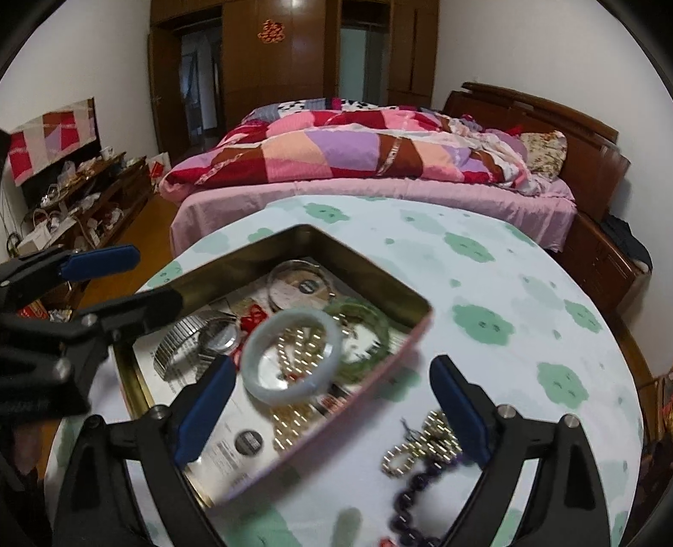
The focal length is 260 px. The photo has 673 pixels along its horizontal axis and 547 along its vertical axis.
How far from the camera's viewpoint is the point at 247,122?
53.79 inches

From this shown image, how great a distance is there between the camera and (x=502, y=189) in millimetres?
959

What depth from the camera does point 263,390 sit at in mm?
141

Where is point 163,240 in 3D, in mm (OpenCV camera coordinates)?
(-1078, -221, 1363)

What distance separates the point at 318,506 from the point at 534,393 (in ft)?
0.62

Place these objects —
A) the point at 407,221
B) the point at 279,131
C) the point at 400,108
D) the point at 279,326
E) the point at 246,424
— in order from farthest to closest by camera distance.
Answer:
the point at 400,108 > the point at 279,131 > the point at 407,221 > the point at 279,326 > the point at 246,424

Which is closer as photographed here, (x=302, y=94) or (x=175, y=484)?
(x=175, y=484)

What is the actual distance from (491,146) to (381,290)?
138.7 cm

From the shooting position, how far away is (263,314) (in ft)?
0.68

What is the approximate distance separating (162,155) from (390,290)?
3.15 meters

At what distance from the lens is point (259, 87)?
2390mm

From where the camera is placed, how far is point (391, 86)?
255.9cm

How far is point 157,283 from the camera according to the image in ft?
0.74

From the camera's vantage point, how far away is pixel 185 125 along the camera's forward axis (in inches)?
117.45

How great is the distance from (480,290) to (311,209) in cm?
23.2

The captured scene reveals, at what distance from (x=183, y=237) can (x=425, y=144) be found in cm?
97.8

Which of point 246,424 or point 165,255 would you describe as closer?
point 246,424

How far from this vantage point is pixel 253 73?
2.26 meters

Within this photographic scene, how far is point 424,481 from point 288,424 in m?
0.09

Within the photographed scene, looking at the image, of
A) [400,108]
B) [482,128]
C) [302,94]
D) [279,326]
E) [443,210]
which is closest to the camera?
[279,326]

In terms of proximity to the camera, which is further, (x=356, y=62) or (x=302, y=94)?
(x=356, y=62)

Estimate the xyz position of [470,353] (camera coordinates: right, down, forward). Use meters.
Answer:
(0.113, 0.066, 0.191)

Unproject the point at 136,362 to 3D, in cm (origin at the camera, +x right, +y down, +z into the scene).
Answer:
(-15.5, 6.7, 14.9)
